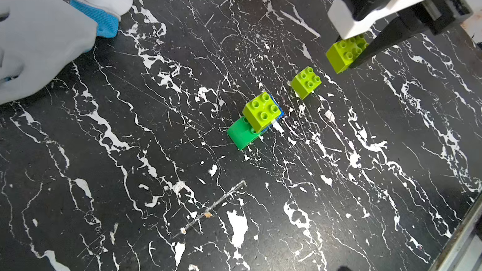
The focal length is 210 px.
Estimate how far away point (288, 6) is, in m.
0.360
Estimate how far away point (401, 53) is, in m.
0.391
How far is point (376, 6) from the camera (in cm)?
15.5
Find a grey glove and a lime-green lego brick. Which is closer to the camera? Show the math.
Grey glove: pixel (27, 46), depth ≈ 23.0 cm
Lime-green lego brick: pixel (307, 80), depth ≈ 30.1 cm
Compare the depths: 23.0 < 30.1
Closer: grey glove
